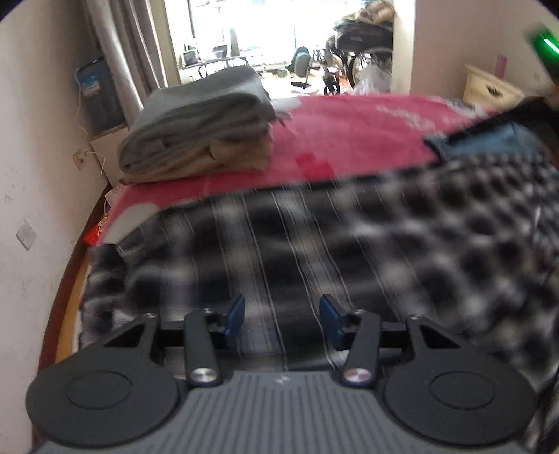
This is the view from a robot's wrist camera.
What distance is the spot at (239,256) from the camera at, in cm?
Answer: 23.2 centimeters
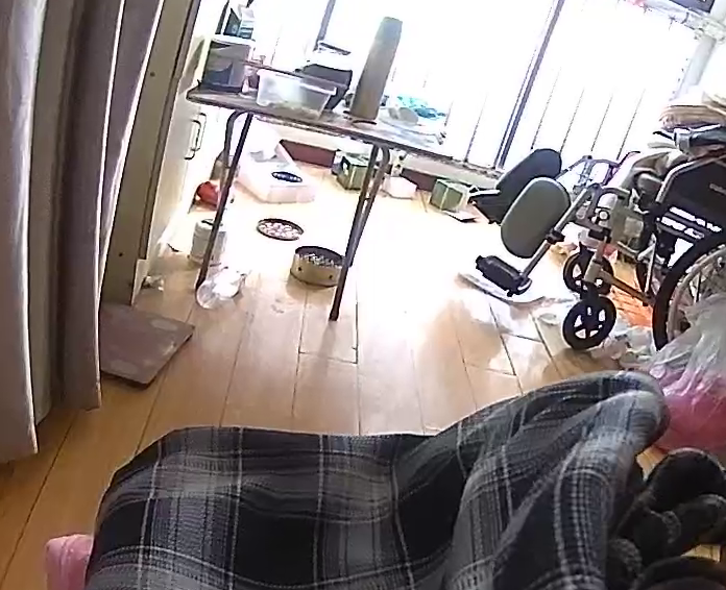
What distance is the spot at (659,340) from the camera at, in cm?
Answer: 185.9 centimeters
